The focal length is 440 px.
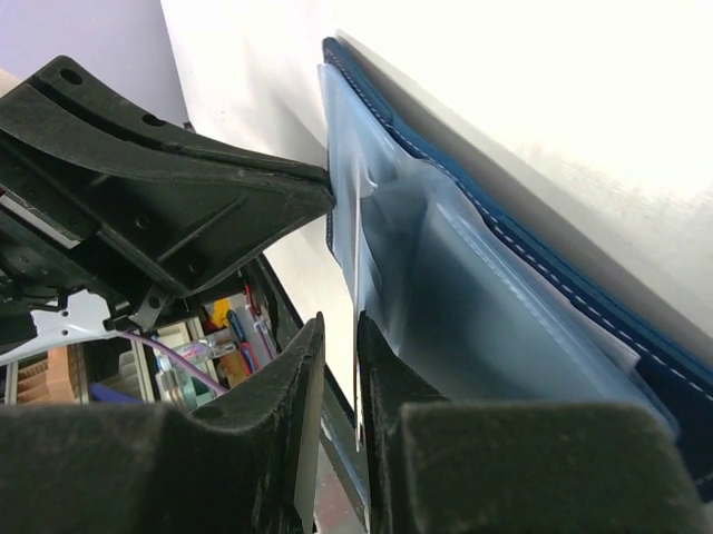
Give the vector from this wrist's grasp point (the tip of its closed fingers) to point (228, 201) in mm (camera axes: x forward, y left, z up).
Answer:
(32, 48, 48)

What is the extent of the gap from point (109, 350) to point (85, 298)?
98.53 inches

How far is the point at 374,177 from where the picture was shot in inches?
5.25

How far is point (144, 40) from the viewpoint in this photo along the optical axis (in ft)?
1.882

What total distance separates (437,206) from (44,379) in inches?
105.66

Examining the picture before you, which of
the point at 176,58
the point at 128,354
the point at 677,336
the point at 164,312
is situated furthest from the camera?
the point at 128,354

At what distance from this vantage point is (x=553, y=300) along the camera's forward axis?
8.9 centimetres

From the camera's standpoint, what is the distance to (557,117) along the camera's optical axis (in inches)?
3.27

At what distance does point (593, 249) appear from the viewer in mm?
85

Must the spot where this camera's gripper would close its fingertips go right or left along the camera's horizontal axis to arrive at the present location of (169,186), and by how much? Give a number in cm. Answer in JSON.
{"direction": "left", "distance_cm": 7.0}

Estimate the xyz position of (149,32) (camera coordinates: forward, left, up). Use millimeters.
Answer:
(571, 277, 313)

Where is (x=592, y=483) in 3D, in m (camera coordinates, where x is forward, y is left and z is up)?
(0.031, -0.016, -0.015)

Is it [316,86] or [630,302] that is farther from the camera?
[316,86]

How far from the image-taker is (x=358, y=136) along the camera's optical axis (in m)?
0.138

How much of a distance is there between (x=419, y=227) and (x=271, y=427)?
7.3cm

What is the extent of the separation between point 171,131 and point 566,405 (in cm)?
18.8

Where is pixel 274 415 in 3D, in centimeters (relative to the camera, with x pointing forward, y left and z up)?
(7.1, 1.4, -2.4)

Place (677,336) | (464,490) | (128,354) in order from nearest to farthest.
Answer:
(464,490), (677,336), (128,354)

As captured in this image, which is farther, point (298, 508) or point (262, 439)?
point (298, 508)

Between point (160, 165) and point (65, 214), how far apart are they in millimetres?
40

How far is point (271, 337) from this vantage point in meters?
0.509

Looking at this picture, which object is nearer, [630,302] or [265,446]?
[265,446]

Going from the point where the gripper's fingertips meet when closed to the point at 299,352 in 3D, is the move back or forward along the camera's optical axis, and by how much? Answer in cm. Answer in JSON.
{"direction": "back", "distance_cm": 3.9}

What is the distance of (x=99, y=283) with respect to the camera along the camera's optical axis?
0.184 meters

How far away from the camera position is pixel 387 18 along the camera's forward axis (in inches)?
4.81

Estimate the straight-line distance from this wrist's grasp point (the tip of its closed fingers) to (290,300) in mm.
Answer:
246

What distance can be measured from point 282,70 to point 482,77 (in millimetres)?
142
